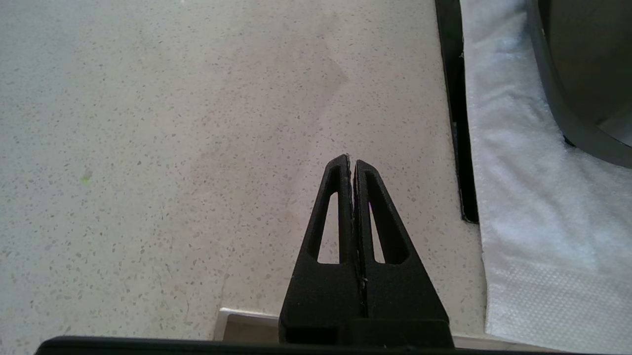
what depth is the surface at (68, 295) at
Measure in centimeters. 26.1 cm
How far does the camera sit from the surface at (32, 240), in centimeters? 28.0 cm
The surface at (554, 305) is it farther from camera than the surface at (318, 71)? no
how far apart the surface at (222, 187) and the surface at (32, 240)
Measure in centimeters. 16.9 cm
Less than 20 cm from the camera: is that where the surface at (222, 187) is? no
